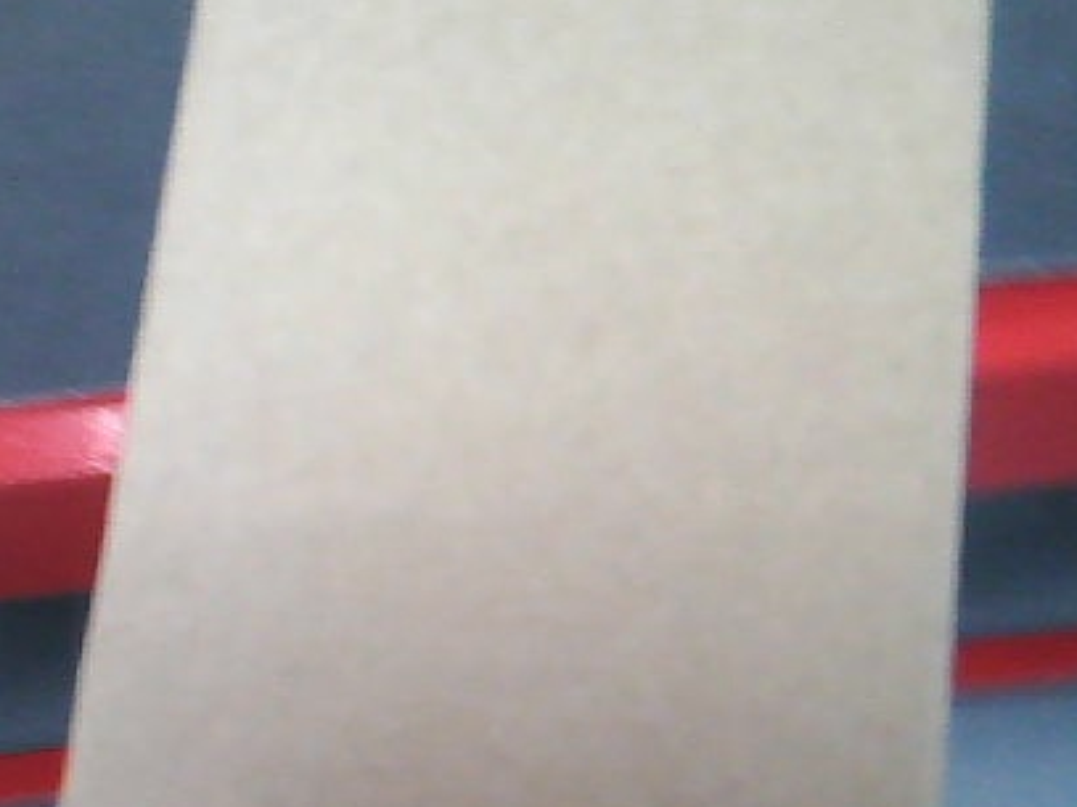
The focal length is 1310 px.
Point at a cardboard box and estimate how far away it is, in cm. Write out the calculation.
Position in the image: (527, 620)
Opposite edges: (101, 563), (954, 621)
Apparent size = √((954 − 101)² + (621 − 563)²) = 855 px
True size ≈ 5.6 cm
Distance from the camera = focal length × true size ÷ apparent size = 1310 × 5.6 ÷ 855 = 8.6 cm
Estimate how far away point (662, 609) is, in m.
0.082
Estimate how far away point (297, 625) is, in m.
0.084
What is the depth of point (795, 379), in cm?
8.4
